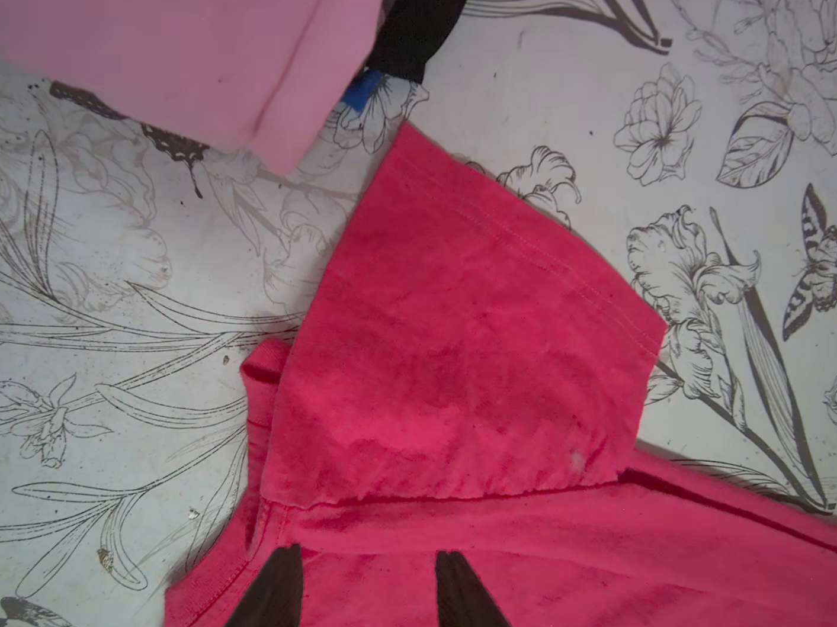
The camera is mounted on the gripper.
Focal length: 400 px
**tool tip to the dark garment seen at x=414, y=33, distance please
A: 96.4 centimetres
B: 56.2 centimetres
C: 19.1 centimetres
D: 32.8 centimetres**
C

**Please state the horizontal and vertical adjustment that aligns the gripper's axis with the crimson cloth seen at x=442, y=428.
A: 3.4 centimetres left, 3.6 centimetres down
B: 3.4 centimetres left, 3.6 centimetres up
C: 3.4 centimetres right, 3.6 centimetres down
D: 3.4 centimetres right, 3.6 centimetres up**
C

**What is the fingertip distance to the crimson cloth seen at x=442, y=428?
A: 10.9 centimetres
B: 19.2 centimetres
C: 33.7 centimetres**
A

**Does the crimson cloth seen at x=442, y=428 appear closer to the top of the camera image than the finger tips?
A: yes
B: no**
A

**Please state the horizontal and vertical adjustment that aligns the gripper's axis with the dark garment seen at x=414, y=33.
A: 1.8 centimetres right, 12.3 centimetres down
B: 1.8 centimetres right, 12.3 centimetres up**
B

